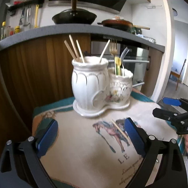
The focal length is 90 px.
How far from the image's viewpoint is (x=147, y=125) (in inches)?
8.57

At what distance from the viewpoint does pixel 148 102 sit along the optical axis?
309 mm

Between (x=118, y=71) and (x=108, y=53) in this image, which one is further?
(x=108, y=53)

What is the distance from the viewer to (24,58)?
275mm

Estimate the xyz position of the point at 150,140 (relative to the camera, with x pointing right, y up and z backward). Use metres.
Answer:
(0.053, -0.042, -0.062)

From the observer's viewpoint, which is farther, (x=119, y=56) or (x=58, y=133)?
(x=119, y=56)

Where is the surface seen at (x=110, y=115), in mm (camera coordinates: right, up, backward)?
(49, -65, -256)

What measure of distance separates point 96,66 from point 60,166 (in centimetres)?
21.6

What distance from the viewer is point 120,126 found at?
0.732ft

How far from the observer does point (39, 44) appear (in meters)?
0.286

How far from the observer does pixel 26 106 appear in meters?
0.377

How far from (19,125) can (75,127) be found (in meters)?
0.399

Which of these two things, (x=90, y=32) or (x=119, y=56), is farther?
(x=119, y=56)

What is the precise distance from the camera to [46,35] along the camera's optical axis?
265mm

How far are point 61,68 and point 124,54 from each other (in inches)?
11.28

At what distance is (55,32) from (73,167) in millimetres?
436

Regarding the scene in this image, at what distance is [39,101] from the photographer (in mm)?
409
